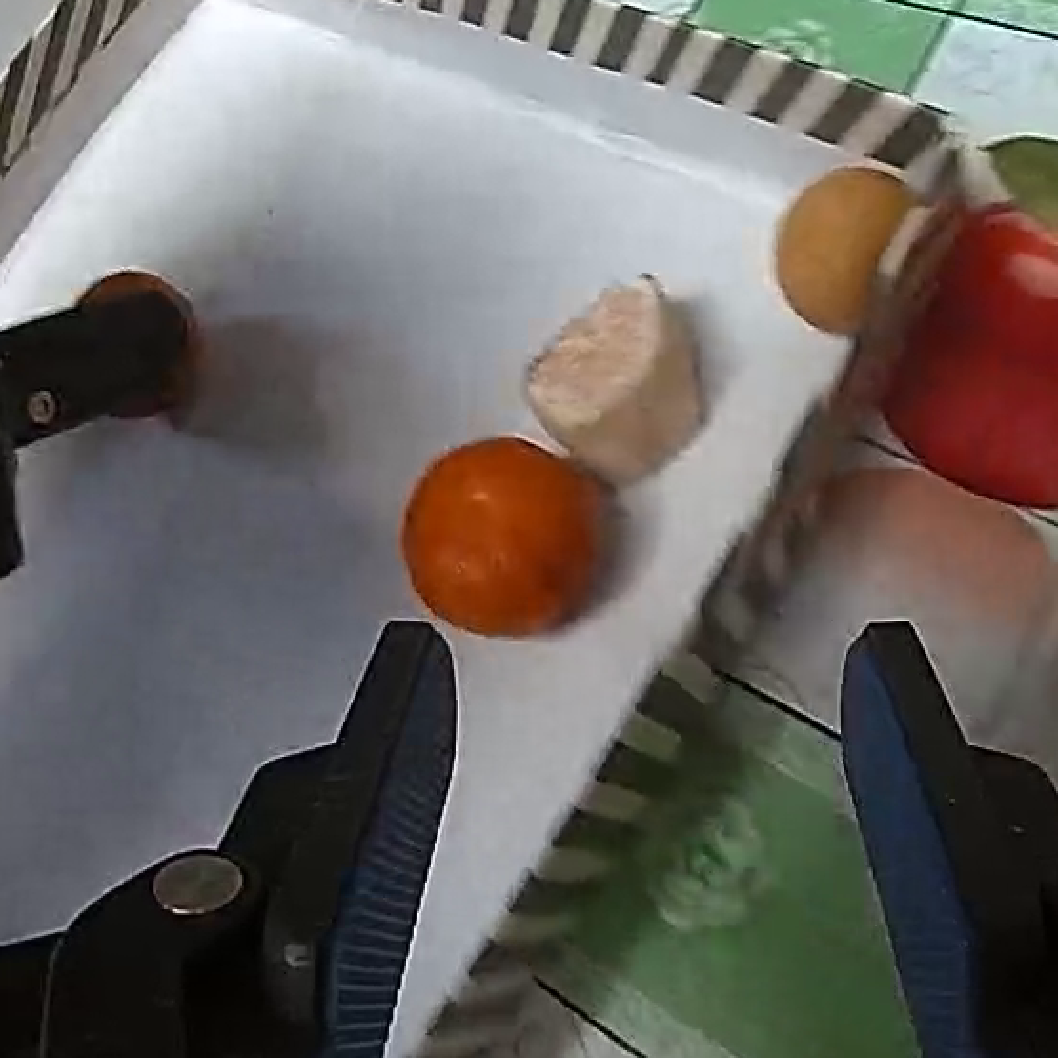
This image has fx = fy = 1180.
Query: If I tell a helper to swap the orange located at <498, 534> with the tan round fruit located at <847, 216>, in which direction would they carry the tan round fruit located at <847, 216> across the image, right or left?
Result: left
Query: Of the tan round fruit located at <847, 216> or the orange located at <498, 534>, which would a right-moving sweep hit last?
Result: the tan round fruit
